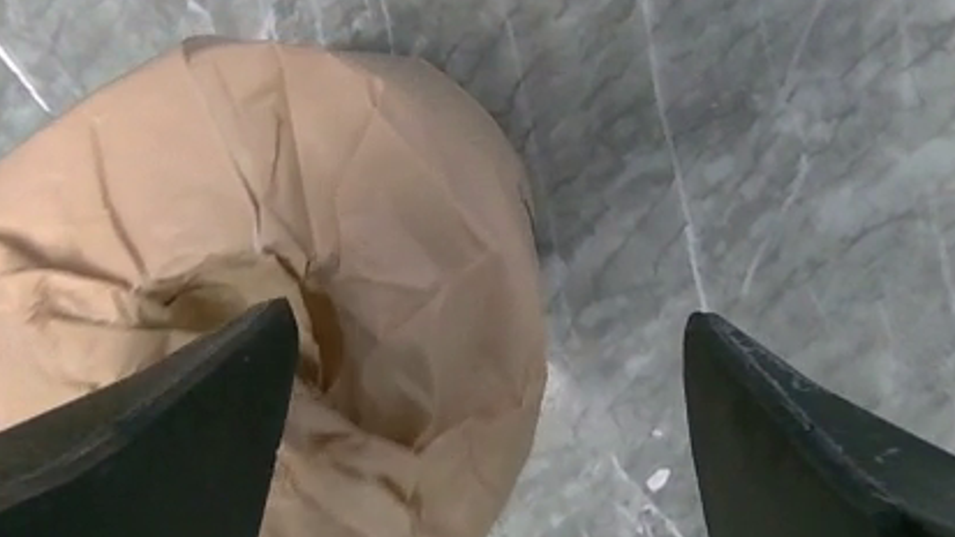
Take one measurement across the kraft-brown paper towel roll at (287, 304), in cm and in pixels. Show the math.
Physical size ~ 10.1 cm
Opposite edges: (44, 130), (518, 469)
Size in pixels = sqrt((518 - 44)**2 + (469 - 130)**2) = 583 px
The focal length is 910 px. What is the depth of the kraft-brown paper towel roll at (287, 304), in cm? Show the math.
Distance from the camera = focal length * physical size / size in pixels = 910 * 10.1 / 583 = 15.8 cm
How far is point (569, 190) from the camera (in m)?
0.270
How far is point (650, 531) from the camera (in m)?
0.286
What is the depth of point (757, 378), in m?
0.111
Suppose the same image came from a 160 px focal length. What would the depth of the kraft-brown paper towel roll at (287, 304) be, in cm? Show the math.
Distance from the camera = focal length * physical size / size in pixels = 160 * 10.1 / 583 = 2.8 cm
